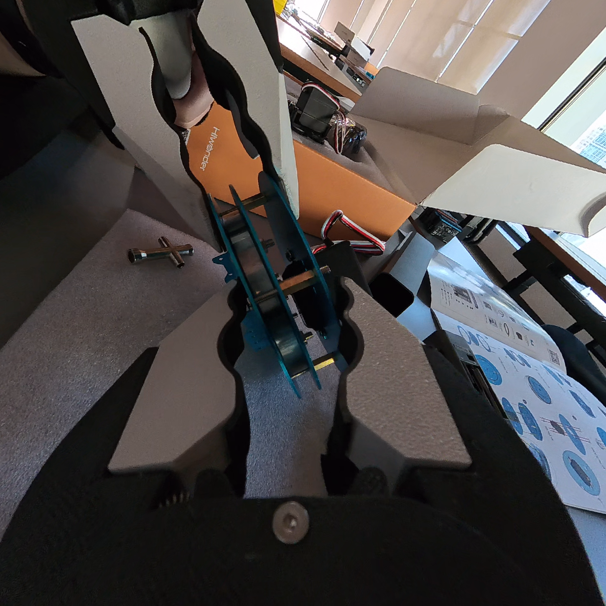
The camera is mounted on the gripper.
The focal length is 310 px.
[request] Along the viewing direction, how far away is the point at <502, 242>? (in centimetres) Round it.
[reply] approx. 353 centimetres
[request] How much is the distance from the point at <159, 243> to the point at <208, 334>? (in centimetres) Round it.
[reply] approx. 16 centimetres
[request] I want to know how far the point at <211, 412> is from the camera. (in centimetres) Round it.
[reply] approx. 7 centimetres
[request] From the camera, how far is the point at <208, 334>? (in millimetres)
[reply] approx. 97 millimetres
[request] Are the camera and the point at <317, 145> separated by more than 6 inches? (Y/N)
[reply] Y
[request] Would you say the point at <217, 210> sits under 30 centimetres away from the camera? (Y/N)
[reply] Y
